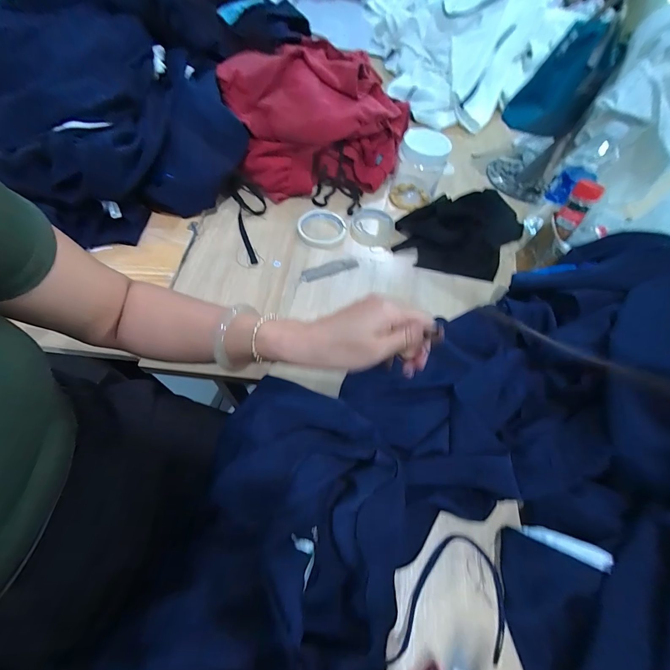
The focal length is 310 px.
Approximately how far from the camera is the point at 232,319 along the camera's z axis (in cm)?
30.1

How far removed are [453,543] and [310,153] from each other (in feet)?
2.234

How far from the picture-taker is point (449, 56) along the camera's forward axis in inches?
34.04

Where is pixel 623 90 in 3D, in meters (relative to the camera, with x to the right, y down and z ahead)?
(0.445, -0.377, 0.474)

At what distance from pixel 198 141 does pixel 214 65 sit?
22.8 cm

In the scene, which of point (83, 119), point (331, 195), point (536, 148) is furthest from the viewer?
point (536, 148)

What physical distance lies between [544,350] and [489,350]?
58 millimetres

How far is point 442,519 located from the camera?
13.17 inches

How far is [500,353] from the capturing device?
1.278 ft

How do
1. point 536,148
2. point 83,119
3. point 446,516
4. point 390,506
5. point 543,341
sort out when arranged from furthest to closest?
point 536,148 → point 83,119 → point 543,341 → point 446,516 → point 390,506

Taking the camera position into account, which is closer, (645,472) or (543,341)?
(645,472)

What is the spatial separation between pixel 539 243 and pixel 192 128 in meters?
0.652

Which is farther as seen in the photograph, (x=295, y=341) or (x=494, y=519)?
(x=494, y=519)

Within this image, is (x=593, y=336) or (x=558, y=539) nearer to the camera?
(x=558, y=539)

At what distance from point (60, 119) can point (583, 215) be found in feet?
2.831

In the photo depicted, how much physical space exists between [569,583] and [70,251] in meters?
0.533

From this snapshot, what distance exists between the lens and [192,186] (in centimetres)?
55.6

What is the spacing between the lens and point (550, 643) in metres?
0.275

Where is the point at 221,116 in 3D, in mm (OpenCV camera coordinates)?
(-208, -399, 563)

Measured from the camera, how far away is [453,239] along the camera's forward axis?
0.605 m

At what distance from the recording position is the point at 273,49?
624mm

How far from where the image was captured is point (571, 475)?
1.015ft

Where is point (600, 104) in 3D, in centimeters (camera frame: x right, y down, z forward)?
(43.1, -37.3, 49.9)
